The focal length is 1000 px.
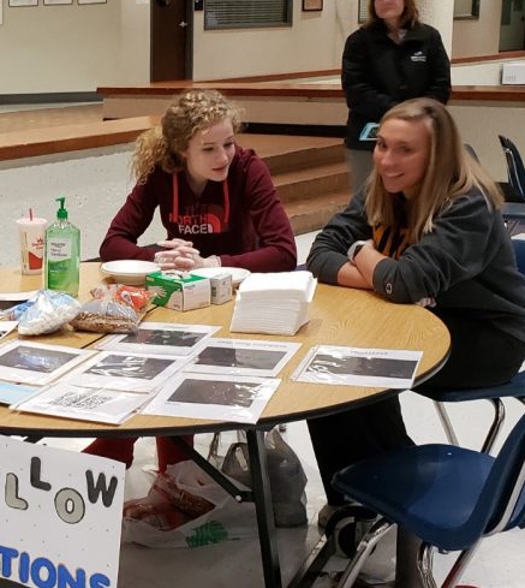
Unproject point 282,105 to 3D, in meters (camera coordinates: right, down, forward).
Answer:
(0.18, -1.63, 8.63)

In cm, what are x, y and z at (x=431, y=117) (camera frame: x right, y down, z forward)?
(42, -43, 244)

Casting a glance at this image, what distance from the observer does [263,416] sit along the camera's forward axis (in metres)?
1.76

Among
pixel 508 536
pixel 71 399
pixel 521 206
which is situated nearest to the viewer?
pixel 71 399

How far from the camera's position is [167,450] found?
2.90m

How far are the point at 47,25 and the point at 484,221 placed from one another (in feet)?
36.5

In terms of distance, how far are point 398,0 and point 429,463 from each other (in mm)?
3240

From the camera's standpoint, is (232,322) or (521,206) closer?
(232,322)

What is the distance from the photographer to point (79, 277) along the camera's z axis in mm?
2646

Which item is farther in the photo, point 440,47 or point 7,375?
point 440,47

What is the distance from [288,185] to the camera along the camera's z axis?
7.13 m

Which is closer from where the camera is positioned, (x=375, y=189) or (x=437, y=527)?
(x=437, y=527)

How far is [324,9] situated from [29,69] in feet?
13.4

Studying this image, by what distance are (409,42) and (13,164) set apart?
203 centimetres

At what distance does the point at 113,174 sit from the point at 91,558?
11.4 feet

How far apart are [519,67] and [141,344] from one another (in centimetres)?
978

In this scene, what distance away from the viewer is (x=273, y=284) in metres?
2.26

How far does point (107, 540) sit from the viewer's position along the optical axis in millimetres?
1711

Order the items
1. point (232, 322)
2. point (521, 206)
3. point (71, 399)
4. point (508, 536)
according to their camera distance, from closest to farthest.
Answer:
point (71, 399) < point (232, 322) < point (508, 536) < point (521, 206)

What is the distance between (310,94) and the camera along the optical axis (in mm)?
8380

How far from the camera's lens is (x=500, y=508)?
1.82m

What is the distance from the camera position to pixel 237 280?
8.53 feet

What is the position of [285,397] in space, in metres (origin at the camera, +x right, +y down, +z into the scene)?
(0.04, 0.19, 1.86)
